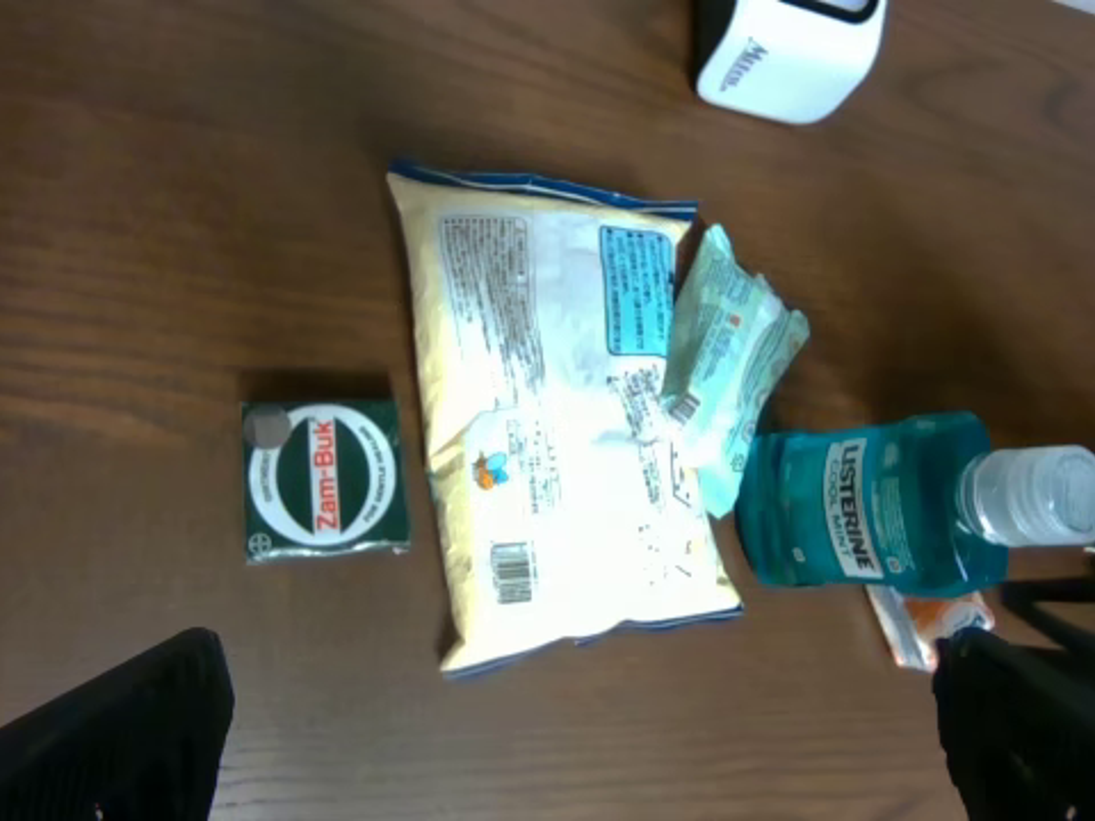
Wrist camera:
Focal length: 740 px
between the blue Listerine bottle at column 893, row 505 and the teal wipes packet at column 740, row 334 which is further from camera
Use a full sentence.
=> Between the blue Listerine bottle at column 893, row 505 and the teal wipes packet at column 740, row 334, the greater distance from the camera belongs to the teal wipes packet.
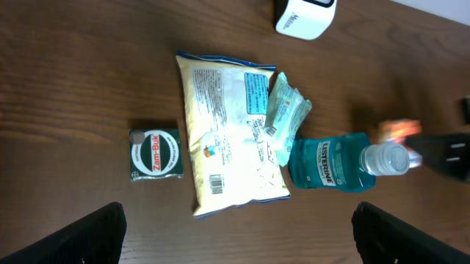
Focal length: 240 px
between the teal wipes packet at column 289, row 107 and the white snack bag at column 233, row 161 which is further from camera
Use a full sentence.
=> Between the teal wipes packet at column 289, row 107 and the white snack bag at column 233, row 161, the greater distance from the camera belongs to the teal wipes packet.
